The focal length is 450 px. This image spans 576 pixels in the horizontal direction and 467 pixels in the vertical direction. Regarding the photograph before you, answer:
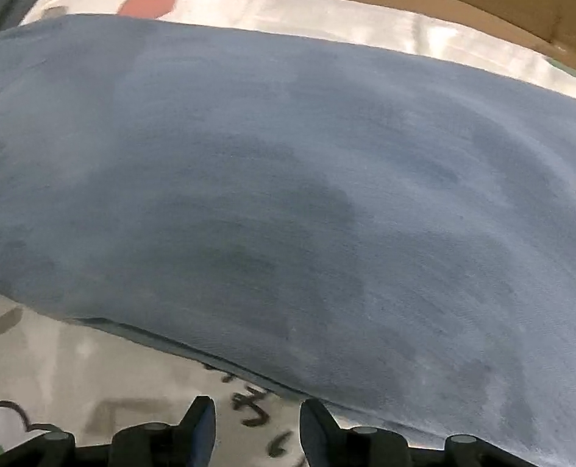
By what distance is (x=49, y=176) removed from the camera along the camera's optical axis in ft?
0.955

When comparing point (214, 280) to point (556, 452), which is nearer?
point (556, 452)

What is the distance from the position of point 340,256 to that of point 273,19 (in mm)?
293

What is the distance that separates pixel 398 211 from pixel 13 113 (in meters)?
0.338

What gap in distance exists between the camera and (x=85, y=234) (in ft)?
0.833

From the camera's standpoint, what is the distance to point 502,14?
1.235 ft

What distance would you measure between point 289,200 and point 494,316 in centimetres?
11.2

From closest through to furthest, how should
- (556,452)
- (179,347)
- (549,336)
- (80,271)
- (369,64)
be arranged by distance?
(556,452) < (549,336) < (179,347) < (80,271) < (369,64)

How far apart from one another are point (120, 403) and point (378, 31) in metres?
0.335

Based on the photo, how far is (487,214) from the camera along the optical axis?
0.646ft

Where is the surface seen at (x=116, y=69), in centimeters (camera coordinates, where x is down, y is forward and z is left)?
(-14.1, 33.7, 13.9)

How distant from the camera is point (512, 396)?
14.9 cm

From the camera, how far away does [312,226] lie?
213 mm

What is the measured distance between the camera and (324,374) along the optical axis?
170 millimetres

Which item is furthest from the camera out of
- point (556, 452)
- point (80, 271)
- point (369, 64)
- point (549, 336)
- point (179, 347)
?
point (369, 64)

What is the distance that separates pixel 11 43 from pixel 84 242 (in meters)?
0.334

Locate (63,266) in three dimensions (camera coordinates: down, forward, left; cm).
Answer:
(1.7, 24.6, 13.4)

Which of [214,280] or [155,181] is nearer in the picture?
[214,280]

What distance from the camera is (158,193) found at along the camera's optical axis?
10.12 inches

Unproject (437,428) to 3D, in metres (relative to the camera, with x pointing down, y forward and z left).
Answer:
(0.070, 0.147, -0.056)

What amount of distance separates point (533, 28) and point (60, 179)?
1.404 feet

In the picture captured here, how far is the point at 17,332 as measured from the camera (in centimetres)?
24.0

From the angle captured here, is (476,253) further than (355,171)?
No
